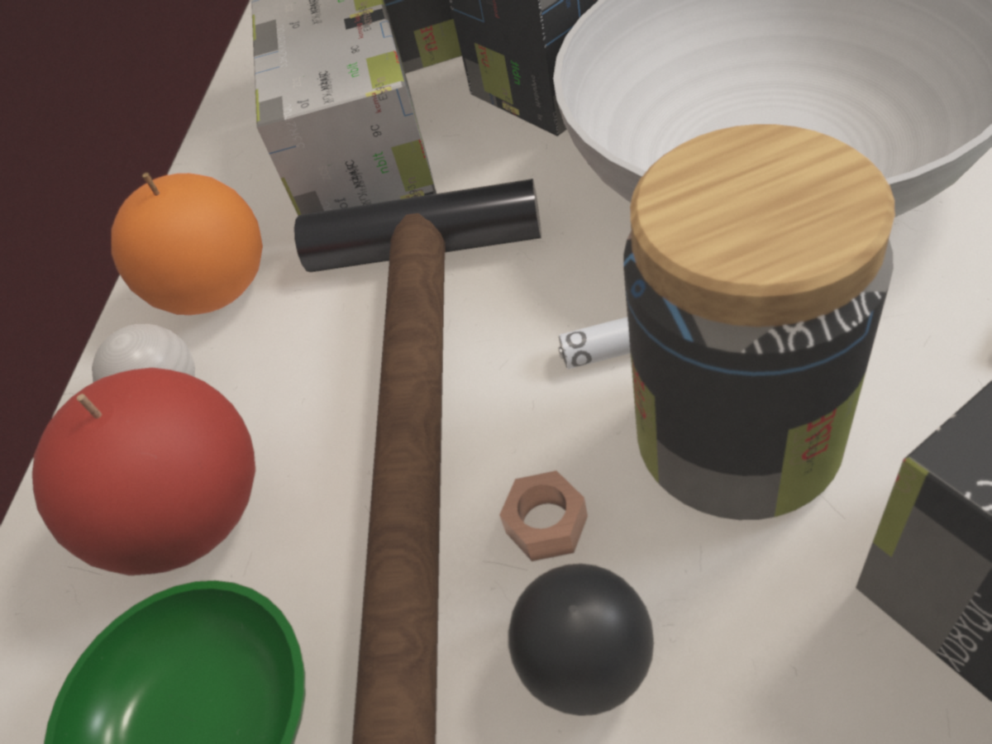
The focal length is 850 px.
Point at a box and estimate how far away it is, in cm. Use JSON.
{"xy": [336, 104], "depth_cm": 36.4}
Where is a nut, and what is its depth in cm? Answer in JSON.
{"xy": [536, 496], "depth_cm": 29.9}
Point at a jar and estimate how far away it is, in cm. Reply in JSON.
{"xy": [754, 313], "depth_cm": 20.6}
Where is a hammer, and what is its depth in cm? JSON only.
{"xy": [408, 430], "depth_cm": 30.3}
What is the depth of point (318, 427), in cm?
34.4
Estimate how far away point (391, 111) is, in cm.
37.1
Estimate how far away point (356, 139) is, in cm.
37.8
